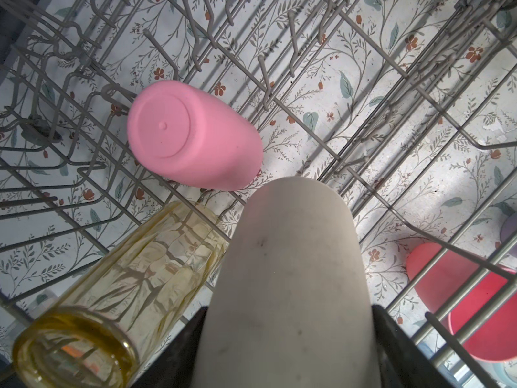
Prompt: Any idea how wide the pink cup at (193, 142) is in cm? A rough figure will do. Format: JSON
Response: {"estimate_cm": 6}

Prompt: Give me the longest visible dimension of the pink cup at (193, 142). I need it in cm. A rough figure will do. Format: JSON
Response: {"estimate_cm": 12}

